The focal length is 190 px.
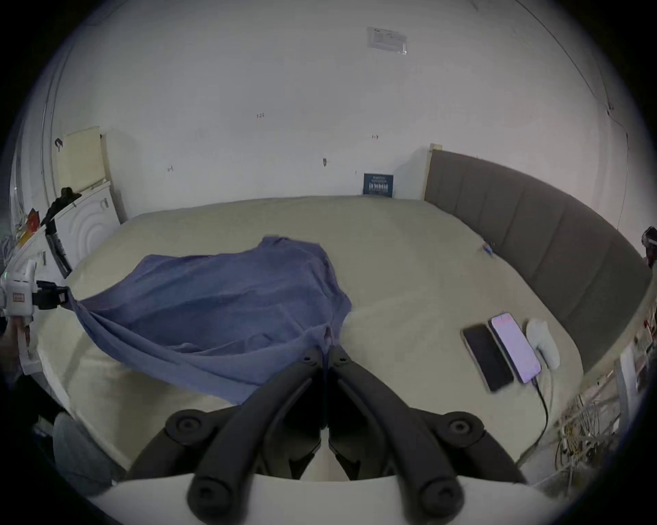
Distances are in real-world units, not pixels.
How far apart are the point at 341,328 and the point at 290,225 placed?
0.46 m

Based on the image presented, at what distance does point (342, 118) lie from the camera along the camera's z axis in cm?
82.8

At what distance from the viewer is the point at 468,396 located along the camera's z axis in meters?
0.20

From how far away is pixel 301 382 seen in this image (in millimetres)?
71

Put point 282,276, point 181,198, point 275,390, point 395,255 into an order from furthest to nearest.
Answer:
1. point 181,198
2. point 395,255
3. point 282,276
4. point 275,390

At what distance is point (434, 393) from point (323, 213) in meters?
0.70

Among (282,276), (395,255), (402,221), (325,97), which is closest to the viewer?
(282,276)

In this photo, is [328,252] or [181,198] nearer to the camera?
[328,252]

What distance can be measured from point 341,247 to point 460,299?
0.34m

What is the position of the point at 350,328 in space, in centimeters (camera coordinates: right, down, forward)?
(3.8, 11.5, 32.5)

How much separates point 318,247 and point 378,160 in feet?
2.53

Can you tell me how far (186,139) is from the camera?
2.563 feet

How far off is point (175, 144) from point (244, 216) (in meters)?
0.77

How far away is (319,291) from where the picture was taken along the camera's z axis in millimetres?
375

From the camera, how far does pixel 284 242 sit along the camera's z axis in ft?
1.68

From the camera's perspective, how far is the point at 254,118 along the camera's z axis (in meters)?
0.79

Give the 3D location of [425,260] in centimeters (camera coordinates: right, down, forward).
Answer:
(26.2, -0.6, 48.2)

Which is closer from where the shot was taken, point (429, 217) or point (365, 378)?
point (365, 378)

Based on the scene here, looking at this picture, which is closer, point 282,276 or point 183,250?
point 282,276

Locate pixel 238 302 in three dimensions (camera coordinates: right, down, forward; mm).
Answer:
(-179, 78, 354)

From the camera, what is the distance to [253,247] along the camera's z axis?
0.54 metres

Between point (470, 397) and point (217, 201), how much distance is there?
136.2 centimetres

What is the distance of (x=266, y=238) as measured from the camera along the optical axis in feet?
1.77
